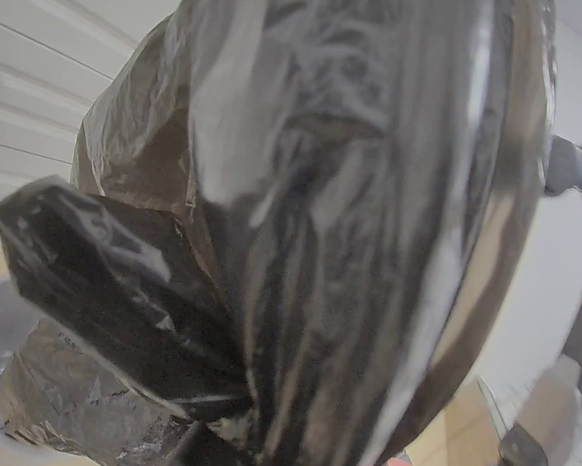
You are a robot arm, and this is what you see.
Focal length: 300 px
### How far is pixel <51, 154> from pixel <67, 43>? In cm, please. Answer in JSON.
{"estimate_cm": 20.7}

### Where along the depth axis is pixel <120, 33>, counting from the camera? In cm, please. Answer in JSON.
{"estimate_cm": 35.6}

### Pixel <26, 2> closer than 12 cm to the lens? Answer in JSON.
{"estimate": false}

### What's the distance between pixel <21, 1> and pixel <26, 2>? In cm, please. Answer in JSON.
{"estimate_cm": 0.6}

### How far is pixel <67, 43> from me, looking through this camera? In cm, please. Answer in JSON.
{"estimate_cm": 31.0}

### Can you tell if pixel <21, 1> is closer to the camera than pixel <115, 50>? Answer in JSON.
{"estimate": true}

